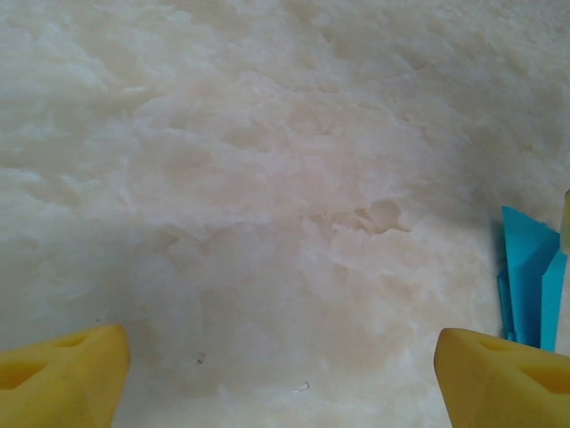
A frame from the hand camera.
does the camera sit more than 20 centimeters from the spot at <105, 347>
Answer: no
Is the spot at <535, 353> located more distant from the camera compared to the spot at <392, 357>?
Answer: no
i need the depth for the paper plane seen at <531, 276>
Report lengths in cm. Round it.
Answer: roughly 26 centimeters
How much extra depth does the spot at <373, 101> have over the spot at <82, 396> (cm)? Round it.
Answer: roughly 23 centimeters
